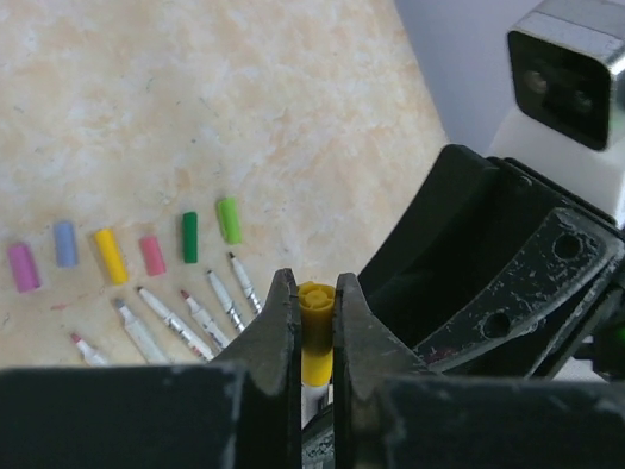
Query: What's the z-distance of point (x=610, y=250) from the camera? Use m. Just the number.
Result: 0.137
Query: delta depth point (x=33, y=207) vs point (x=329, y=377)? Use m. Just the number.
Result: 0.174
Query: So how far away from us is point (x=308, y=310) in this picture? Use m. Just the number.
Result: 0.124
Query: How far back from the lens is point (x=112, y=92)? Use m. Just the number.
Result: 0.369
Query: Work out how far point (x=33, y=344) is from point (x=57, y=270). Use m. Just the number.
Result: 0.050
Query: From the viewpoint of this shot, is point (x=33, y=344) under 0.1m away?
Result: no
